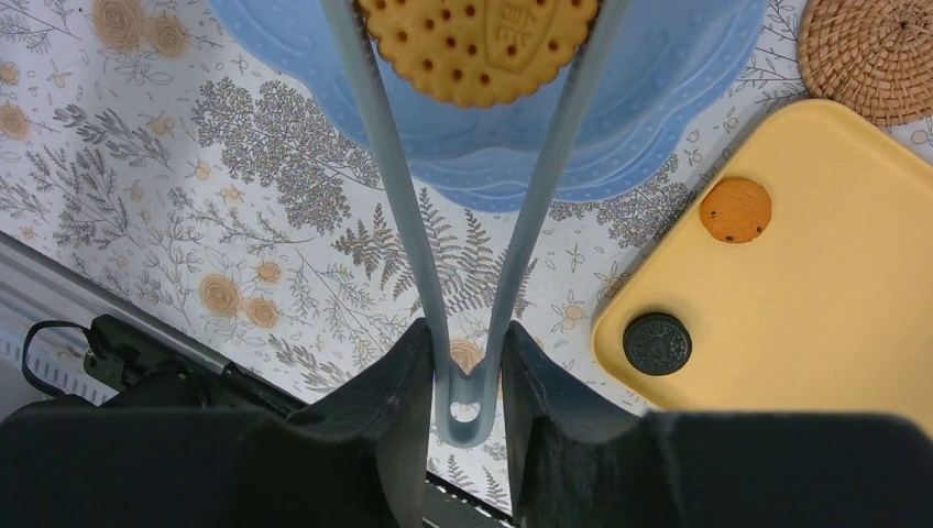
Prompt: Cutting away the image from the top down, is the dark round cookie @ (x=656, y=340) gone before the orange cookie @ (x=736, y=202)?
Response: No

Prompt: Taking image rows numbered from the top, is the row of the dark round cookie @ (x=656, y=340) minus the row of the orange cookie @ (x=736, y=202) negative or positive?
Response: Positive

